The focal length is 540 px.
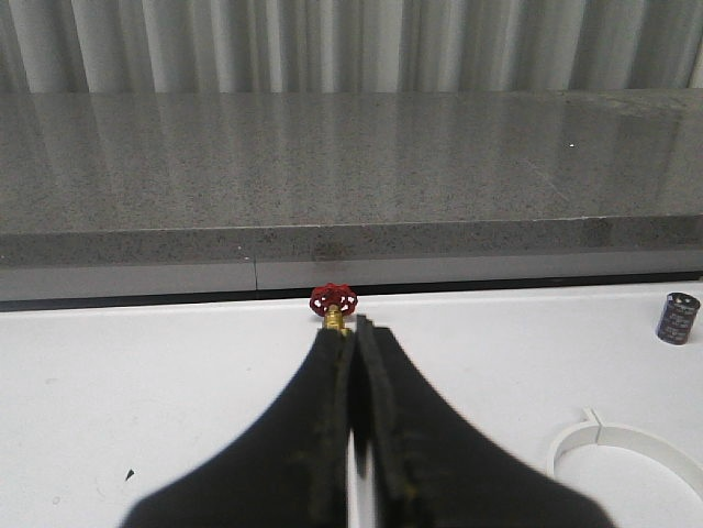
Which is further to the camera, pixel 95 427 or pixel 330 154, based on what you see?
pixel 330 154

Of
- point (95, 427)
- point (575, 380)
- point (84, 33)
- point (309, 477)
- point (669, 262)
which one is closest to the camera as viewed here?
point (309, 477)

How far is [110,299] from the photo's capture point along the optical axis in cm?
61.7

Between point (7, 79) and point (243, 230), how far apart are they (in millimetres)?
858

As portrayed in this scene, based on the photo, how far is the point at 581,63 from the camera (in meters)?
1.17

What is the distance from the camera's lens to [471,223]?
59.1 centimetres

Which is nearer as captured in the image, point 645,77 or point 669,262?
point 669,262

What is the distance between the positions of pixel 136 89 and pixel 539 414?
1015mm

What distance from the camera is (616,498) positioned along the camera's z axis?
400mm

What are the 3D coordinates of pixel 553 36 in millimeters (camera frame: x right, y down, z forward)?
(417, -421, 1130)

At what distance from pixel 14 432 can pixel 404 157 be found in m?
0.56

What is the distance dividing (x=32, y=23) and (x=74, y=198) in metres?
0.61

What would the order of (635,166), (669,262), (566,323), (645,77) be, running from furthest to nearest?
(645,77)
(635,166)
(669,262)
(566,323)

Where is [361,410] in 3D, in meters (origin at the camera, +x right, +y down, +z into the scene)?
(0.002, 0.033, 0.104)

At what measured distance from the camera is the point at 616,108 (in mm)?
1015

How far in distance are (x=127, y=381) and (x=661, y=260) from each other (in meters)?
0.60

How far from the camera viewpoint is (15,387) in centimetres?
49.9

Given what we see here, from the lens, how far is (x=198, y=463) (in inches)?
16.17

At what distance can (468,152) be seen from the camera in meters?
0.79

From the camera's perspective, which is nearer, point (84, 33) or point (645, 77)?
point (84, 33)

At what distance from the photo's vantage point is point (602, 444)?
0.45 meters

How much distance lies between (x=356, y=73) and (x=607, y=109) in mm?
493

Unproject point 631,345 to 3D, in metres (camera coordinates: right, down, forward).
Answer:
(0.282, 0.108, 0.550)
